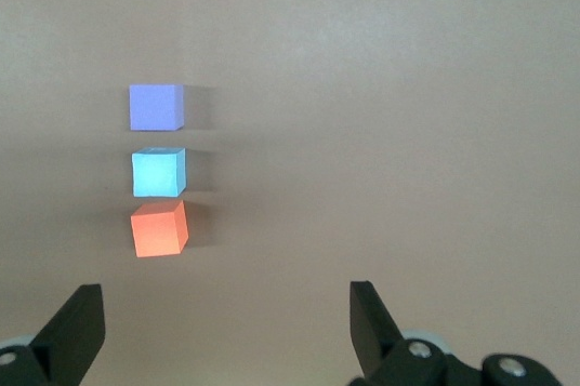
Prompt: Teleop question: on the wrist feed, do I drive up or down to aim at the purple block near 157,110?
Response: Up

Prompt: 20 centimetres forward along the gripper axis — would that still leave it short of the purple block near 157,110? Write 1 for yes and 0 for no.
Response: 1

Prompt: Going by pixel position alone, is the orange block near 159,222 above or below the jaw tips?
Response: Above

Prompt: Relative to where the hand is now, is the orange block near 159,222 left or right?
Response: Left

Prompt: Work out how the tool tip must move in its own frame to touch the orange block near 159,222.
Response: 11.9 centimetres left, 10.9 centimetres down and 41.6 centimetres forward

